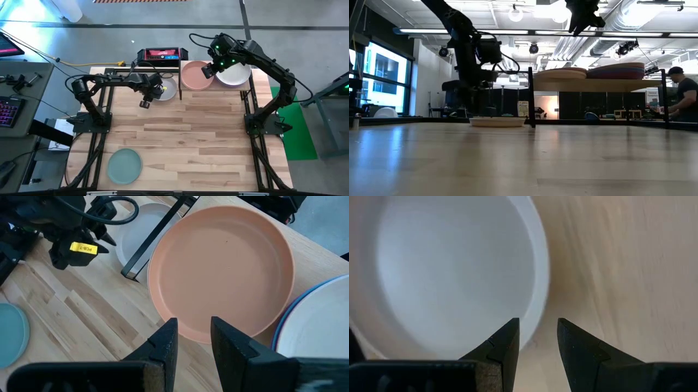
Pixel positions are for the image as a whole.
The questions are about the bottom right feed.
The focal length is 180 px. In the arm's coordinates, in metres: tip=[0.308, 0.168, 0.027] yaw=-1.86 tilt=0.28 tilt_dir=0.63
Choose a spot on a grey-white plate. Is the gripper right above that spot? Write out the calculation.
Grey-white plate: pixel (453, 267)
Spot straight below the gripper: (546, 311)
Error right in the image ≈ -0.080 m
Error up in the image ≈ 0.036 m
Image right, in the arm's axes = (cos(yaw), sin(yaw)) = (cos(-1.86), sin(-1.86)) = (-0.285, -0.958)
Image up, in the arm's axes = (-sin(yaw), cos(yaw)) = (0.958, -0.285)
Move = error right · image right + error up · image up = -0.080 · (-0.285, -0.958) + 0.036 · (0.958, -0.285) = (0.057, 0.066) m
Goal = tip + move = (0.308, 0.168) + (0.057, 0.066) = (0.365, 0.234) m
Distance to move = √(0.057² + 0.066²) = 0.087 m
Lined up (within 0.02 m)? 0.087 ≥ 0.02, so no
